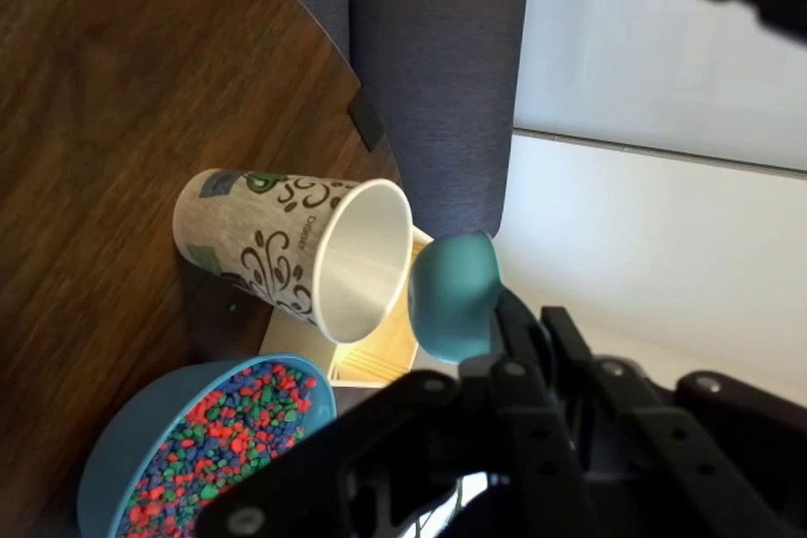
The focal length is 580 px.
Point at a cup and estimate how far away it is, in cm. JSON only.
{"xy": [301, 238], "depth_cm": 26.5}
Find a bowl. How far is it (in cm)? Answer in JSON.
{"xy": [137, 430], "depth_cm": 28.5}
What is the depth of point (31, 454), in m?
0.283
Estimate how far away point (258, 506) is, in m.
0.086
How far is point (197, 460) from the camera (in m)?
0.355
